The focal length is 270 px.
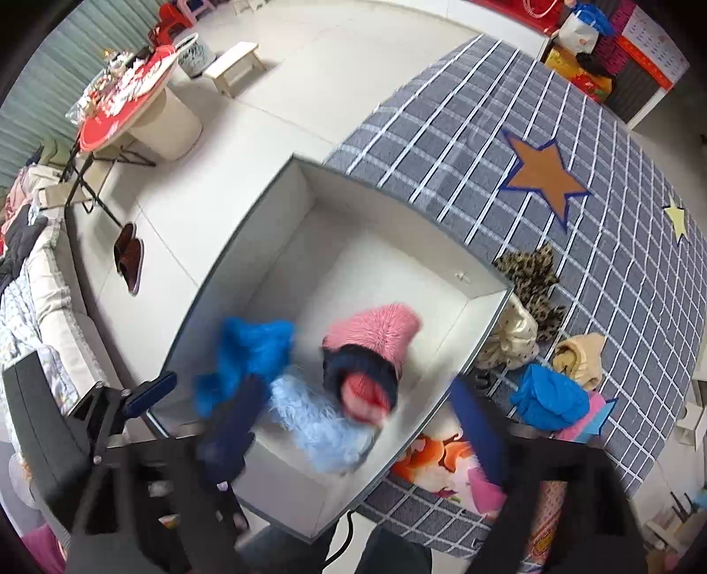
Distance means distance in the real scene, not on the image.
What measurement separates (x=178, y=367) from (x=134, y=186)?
151.0 centimetres

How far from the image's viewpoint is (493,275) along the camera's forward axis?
180 millimetres

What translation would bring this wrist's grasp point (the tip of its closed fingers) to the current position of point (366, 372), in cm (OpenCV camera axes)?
(0.6, 1.5, 6.5)

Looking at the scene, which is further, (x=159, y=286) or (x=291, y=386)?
(x=159, y=286)

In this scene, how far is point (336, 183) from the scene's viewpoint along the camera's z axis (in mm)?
207

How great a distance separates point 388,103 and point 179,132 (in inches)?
45.69

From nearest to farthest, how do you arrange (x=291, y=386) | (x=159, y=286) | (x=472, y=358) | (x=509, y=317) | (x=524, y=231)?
1. (x=472, y=358)
2. (x=509, y=317)
3. (x=291, y=386)
4. (x=524, y=231)
5. (x=159, y=286)

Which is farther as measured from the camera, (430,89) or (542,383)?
(430,89)

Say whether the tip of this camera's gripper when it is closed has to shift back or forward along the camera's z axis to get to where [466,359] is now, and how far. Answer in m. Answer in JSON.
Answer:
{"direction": "forward", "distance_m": 0.050}

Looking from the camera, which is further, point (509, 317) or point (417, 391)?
point (417, 391)

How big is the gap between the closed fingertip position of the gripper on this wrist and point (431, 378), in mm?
127

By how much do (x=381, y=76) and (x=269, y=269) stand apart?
1150 millimetres

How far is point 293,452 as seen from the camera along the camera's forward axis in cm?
27.1

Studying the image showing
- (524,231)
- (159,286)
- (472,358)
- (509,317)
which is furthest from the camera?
(159,286)

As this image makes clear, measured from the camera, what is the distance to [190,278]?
2.997 feet

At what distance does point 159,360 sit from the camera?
2.979 ft

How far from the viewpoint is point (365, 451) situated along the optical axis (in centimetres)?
23.6

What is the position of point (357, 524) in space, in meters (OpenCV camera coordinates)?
(0.005, 0.857, 0.791)

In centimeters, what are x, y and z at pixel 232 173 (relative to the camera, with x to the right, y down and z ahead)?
(-50.1, -51.7, 93.2)

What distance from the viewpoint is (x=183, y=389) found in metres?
0.240

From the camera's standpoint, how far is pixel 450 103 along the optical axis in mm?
278

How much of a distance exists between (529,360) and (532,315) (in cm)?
4.4

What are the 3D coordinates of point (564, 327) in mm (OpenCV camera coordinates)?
(244, 30, 250)

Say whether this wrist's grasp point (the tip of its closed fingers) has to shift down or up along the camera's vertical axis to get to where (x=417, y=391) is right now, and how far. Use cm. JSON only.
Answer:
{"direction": "down", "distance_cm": 4.9}

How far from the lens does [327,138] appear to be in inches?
35.15

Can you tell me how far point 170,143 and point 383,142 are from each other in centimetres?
120.7

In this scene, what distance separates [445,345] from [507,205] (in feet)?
0.596
